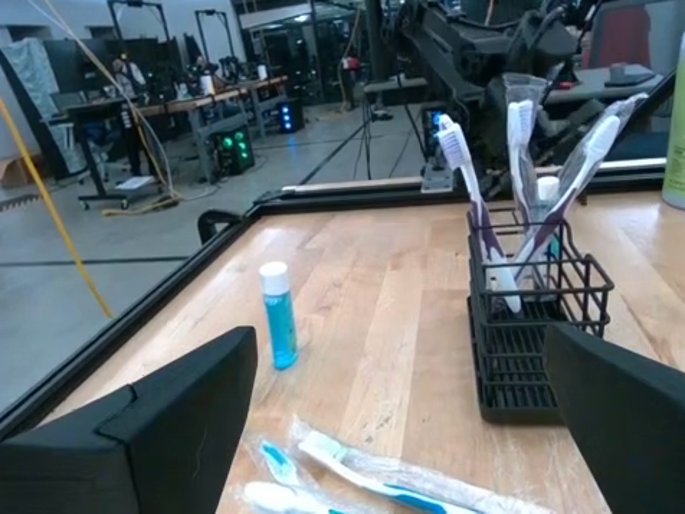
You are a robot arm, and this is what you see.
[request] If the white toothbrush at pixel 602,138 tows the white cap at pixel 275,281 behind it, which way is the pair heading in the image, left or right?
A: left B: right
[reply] B
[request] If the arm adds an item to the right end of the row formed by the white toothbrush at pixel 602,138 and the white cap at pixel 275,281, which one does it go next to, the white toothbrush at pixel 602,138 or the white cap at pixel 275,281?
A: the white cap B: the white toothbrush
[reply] B
